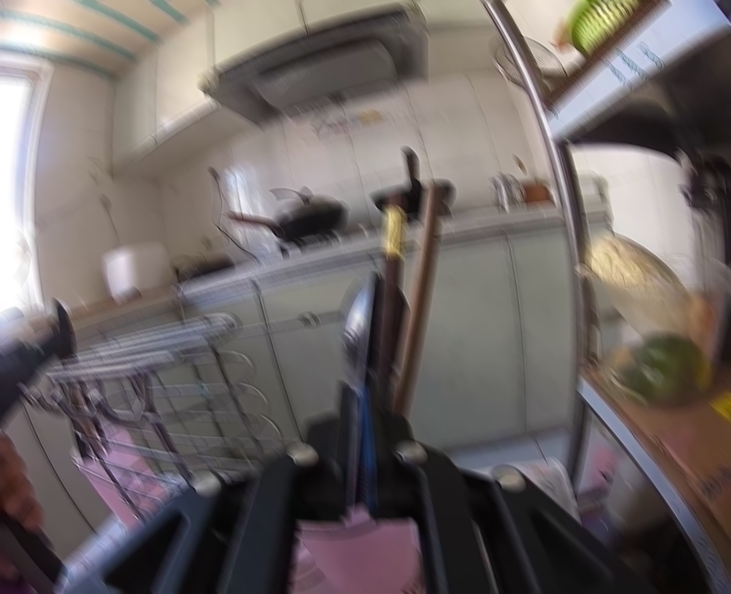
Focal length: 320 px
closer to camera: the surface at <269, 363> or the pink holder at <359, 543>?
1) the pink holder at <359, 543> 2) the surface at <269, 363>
1) the pink holder at <359, 543>
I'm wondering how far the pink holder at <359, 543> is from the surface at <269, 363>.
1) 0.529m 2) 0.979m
2) 0.979m
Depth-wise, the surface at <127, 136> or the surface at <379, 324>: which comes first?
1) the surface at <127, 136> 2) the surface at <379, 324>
2) the surface at <379, 324>
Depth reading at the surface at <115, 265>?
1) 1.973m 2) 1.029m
2) 1.029m
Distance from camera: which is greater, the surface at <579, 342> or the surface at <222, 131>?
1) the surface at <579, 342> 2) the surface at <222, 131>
2) the surface at <222, 131>
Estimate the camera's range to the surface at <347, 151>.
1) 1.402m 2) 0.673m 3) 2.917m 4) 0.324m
1) 1.402m
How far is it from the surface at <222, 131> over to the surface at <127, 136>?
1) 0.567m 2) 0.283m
1) 0.567m
